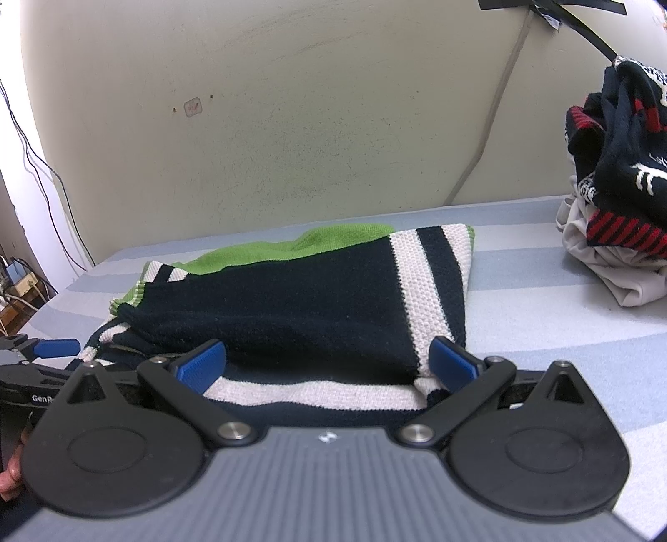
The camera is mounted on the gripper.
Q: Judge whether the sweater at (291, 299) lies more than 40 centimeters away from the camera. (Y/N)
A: N
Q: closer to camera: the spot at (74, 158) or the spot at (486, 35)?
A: the spot at (486, 35)
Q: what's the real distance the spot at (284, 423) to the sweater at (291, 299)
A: approx. 10.6 centimeters
